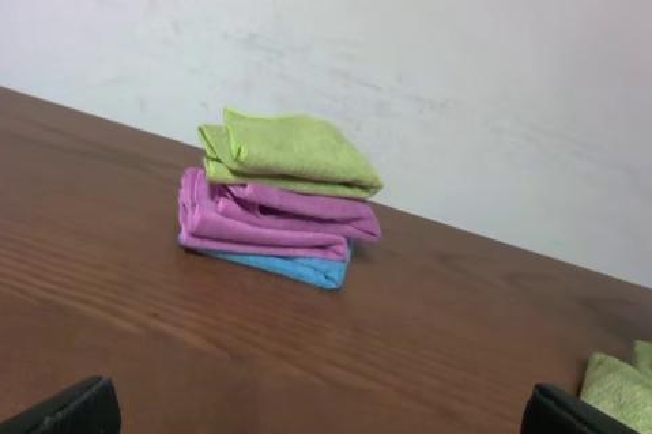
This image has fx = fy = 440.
Give me the side offset to the cloth at pixel [289, 151], measured from the fingertips. Use m. -> left by 0.026
What is the projected distance from the fingertips to the cloth at pixel [289, 151] along the approach direction in m? Number only. -> 0.314
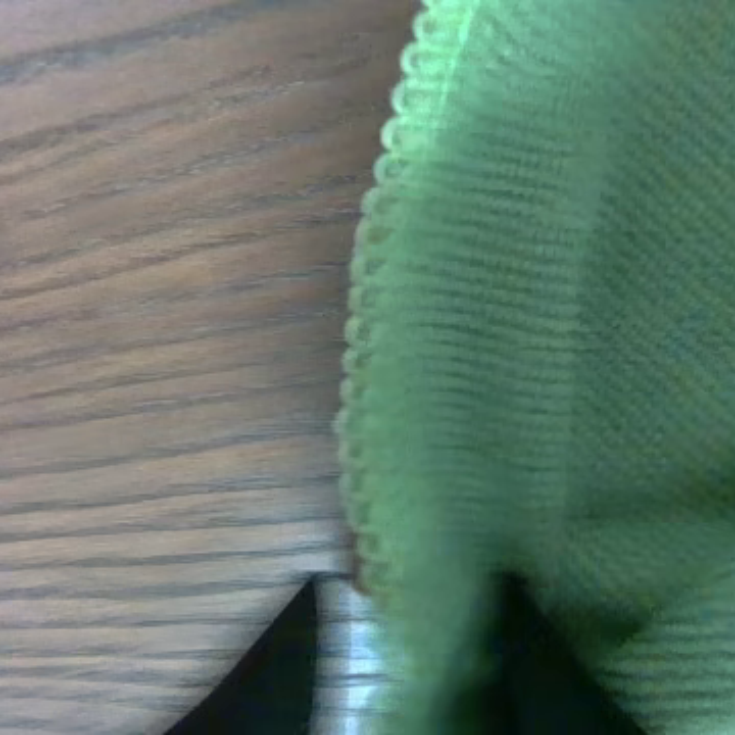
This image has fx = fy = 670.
Give me the side offset to the cloth at pixel [701, 411], measured from the fingertips. Use m. -> right by 0.039
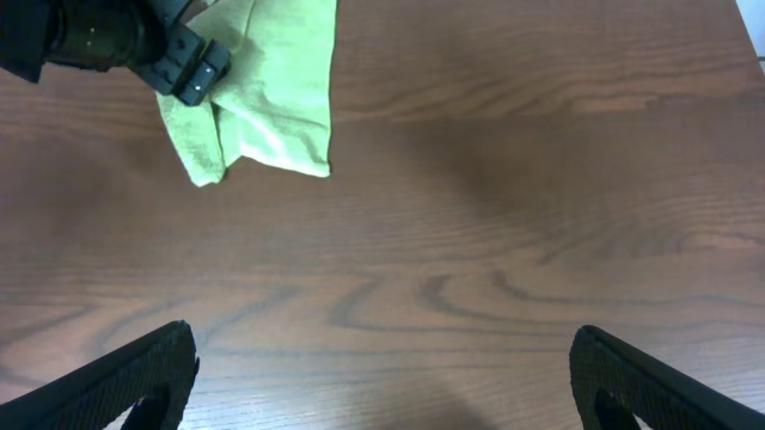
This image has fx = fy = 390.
Give me the side offset to the cloth at pixel [261, 120], measured from the fingertips. Use m. -> left by 0.133
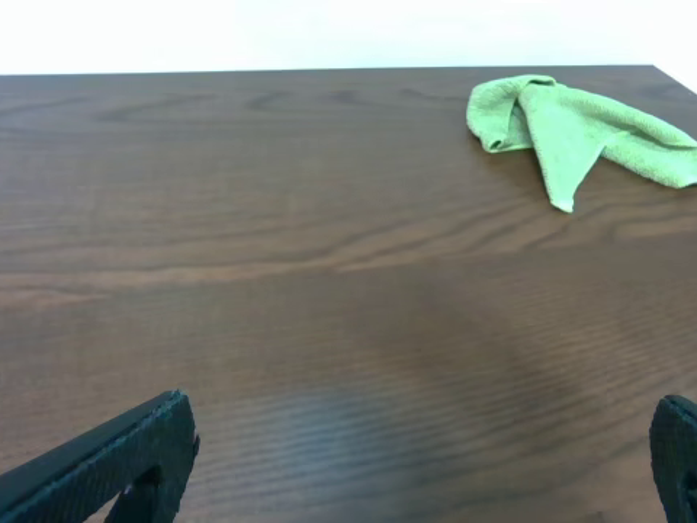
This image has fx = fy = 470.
Give me the side offset to the cloth at pixel [529, 114], measured from the fingertips. Use m. -> right by 0.101
